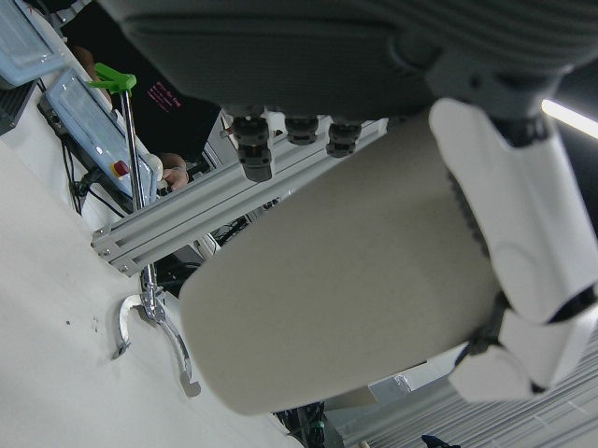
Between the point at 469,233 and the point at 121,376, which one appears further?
the point at 121,376

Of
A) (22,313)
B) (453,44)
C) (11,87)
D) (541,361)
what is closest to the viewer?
(453,44)

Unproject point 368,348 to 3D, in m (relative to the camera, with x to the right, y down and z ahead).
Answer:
(0.018, 0.034, 0.115)

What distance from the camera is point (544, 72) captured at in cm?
6.3

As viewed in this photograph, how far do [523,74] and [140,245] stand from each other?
0.52m

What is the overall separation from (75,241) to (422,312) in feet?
1.54

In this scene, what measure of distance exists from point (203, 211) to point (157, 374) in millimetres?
201

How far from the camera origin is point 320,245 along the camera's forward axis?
11.4cm

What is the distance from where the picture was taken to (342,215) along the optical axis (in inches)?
4.37

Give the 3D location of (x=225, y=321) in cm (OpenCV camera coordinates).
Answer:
(-2.2, 2.9, 12.7)

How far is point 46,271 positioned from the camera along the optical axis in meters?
0.41

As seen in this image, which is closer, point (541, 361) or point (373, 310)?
point (541, 361)

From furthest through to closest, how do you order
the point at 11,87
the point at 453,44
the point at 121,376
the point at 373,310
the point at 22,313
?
the point at 11,87 > the point at 121,376 > the point at 22,313 > the point at 373,310 > the point at 453,44

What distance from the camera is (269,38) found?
0.08 metres

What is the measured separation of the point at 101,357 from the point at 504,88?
0.46m

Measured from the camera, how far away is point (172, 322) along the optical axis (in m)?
0.60

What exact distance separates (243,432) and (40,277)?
0.41m

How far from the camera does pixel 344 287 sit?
0.11m

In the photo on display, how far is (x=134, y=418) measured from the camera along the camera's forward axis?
43.1cm

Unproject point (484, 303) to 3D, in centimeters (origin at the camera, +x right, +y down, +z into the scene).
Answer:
(4.6, 2.0, 10.7)

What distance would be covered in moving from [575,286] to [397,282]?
0.04 metres

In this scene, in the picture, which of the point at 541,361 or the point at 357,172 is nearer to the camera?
the point at 541,361

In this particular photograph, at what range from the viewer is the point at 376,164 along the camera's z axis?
0.363 feet
